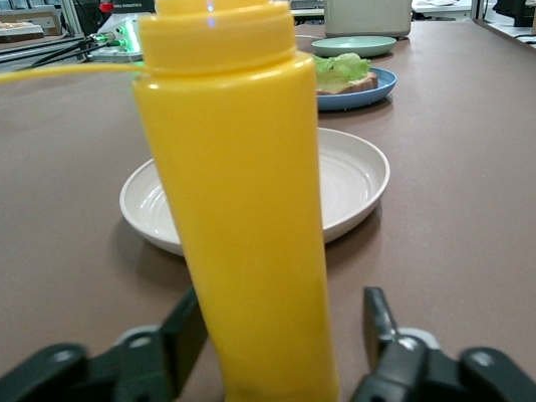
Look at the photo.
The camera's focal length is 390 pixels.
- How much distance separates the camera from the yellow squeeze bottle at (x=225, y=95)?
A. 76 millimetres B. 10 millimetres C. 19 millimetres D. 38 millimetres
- A
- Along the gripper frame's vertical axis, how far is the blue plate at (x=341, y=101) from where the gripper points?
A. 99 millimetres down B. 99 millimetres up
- B
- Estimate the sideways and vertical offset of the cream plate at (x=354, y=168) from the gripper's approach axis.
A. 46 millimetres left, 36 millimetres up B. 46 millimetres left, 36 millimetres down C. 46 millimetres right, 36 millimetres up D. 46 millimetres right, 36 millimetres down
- C
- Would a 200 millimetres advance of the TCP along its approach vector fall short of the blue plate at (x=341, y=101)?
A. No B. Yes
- B
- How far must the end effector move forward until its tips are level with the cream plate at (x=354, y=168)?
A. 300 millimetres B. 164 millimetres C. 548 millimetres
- B
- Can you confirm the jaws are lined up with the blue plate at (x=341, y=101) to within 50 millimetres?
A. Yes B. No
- B
